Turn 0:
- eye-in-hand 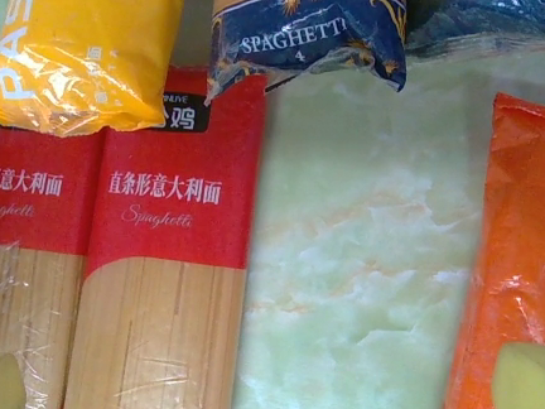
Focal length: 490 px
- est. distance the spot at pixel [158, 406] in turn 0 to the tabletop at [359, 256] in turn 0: 5 in
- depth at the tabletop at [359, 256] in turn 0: 10 in
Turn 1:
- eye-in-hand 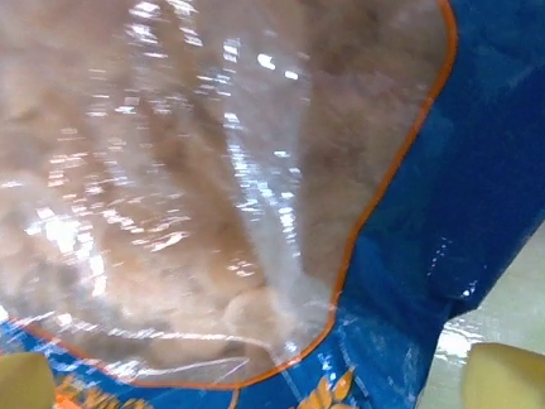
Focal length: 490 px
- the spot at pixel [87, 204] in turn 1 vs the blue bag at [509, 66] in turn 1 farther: the spot at pixel [87, 204] in turn 1
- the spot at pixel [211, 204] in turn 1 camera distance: 4 in
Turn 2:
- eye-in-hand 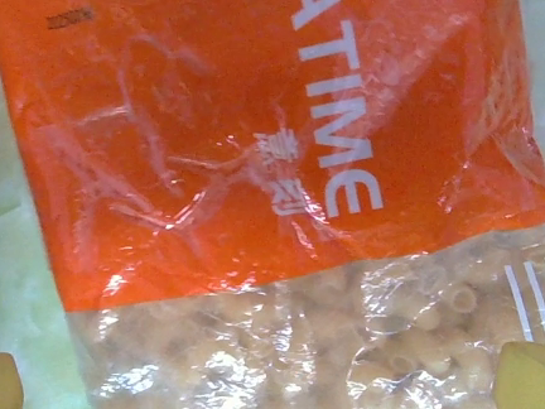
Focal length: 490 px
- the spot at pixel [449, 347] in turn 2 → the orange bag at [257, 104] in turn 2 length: 4 in
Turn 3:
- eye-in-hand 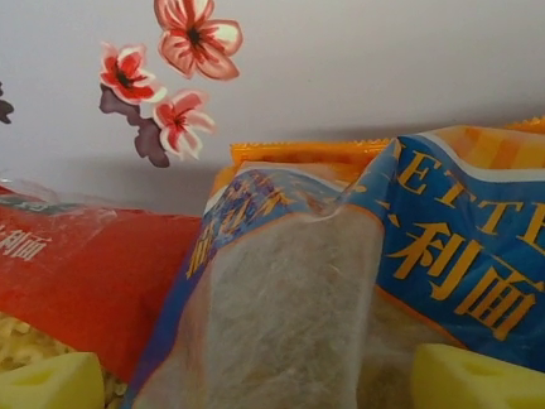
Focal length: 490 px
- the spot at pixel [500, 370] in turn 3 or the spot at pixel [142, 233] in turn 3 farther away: the spot at pixel [142, 233] in turn 3
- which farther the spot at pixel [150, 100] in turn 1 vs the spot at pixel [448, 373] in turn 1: the spot at pixel [448, 373] in turn 1
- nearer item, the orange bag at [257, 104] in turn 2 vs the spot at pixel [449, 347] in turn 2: the orange bag at [257, 104] in turn 2
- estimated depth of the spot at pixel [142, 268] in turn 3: 7 in
